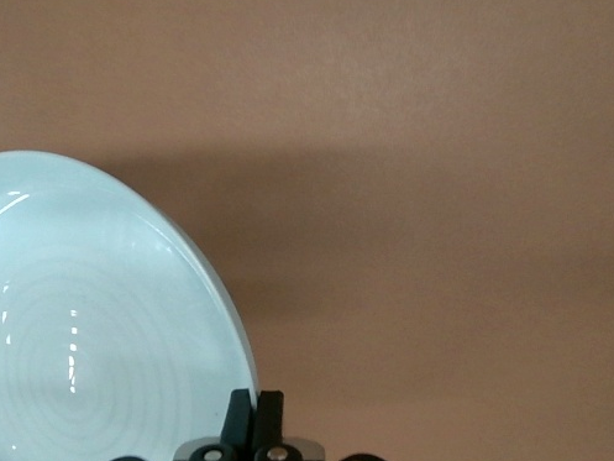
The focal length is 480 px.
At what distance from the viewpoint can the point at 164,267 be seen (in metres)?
0.15

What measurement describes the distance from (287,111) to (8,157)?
196 millimetres

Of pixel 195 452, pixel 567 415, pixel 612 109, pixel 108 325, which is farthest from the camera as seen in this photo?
pixel 567 415

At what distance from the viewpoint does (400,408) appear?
1.206 ft

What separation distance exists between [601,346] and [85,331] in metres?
0.36

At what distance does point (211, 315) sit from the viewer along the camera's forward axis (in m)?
0.15

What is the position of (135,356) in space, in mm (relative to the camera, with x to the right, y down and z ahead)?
(-60, 44, 164)

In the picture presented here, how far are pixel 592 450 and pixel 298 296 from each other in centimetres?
27.1

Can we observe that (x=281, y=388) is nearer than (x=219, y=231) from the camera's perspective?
No

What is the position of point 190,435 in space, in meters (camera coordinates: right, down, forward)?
(-0.041, 0.072, 0.165)

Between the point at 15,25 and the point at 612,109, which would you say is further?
the point at 612,109

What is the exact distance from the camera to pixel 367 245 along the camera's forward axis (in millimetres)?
338

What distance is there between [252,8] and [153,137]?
10.4 centimetres

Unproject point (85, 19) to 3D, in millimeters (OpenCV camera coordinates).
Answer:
(-139, -133, 297)

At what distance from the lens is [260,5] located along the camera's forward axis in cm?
30.0

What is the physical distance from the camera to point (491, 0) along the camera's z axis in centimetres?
30.6

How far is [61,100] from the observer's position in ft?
1.01

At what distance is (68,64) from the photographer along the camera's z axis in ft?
0.99

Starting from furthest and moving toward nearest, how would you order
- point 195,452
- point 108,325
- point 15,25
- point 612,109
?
point 612,109
point 15,25
point 108,325
point 195,452

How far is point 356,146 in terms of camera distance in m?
0.32

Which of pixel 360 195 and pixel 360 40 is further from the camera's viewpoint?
pixel 360 195

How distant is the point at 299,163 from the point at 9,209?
194 mm

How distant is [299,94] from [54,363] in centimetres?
21.7
